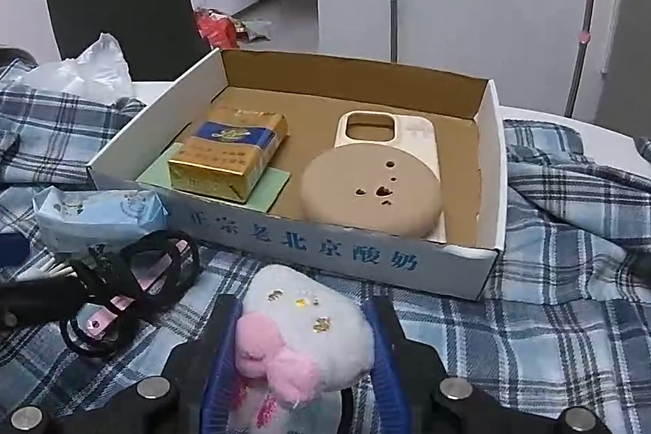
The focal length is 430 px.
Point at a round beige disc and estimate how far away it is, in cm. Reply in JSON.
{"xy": [359, 185], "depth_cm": 23.6}
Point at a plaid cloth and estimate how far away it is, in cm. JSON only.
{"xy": [627, 302], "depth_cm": 18.7}
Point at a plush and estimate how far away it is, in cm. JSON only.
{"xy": [305, 340], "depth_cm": 10.2}
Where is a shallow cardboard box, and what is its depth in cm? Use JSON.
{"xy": [312, 90], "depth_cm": 36.1}
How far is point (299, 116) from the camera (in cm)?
34.2
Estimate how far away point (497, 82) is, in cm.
121.7
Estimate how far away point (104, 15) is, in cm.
90.9
